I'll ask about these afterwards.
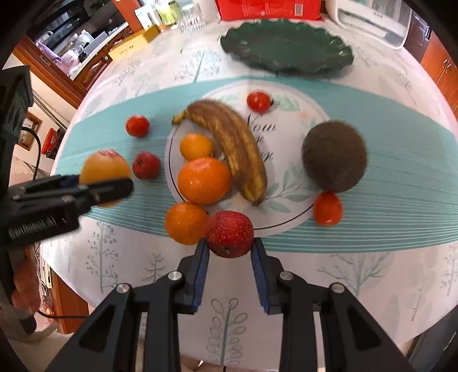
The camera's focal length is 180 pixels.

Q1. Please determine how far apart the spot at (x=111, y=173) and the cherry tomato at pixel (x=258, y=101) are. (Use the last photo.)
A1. 16.7cm

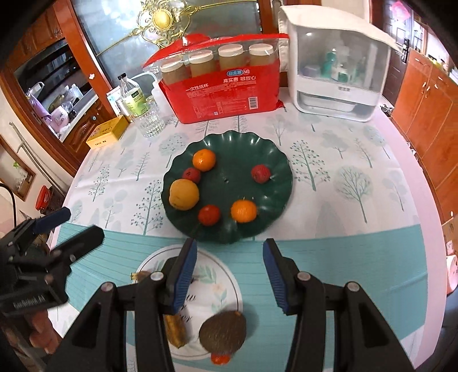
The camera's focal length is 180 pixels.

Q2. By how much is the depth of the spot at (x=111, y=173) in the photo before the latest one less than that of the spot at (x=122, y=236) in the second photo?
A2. 18.4cm

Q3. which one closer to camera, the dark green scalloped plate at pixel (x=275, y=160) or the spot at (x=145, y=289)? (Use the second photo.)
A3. The spot at (x=145, y=289)

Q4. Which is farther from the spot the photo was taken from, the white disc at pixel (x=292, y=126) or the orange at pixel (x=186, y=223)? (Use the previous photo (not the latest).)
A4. The white disc

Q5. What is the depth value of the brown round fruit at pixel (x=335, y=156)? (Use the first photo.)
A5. 10.6cm

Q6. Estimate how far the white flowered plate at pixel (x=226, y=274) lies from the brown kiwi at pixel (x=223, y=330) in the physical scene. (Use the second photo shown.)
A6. 9.4cm

